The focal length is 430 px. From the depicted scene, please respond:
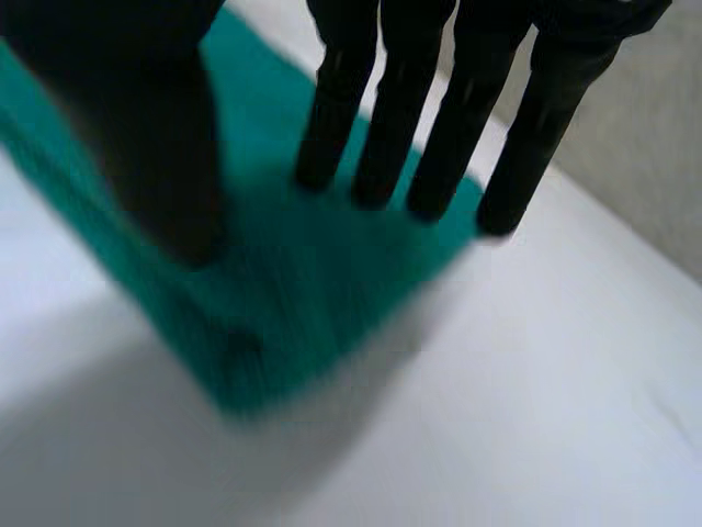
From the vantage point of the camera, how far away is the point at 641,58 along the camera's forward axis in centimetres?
52.0

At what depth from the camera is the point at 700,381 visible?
1.024 ft

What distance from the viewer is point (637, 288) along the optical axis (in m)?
0.398

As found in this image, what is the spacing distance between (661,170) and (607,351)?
0.395 metres

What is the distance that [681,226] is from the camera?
1.783 ft

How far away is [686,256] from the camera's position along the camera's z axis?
1.805 feet

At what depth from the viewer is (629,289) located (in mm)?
381

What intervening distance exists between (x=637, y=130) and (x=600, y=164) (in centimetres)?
5.6

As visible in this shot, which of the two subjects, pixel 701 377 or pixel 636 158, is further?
pixel 636 158

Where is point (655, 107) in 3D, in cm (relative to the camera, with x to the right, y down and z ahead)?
(37.8, -18.8, 52.5)

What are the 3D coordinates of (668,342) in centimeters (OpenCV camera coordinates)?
(25.4, 6.5, 33.8)

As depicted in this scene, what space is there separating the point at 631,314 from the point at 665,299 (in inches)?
4.96

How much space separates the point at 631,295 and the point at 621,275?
37mm

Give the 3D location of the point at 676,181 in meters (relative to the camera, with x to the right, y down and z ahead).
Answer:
(0.411, -0.098, 0.534)

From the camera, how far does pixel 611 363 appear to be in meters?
0.262

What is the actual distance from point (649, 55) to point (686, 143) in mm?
114

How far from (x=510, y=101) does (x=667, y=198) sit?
9.40 inches

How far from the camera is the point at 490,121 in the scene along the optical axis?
0.605 meters

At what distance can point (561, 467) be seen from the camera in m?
0.189
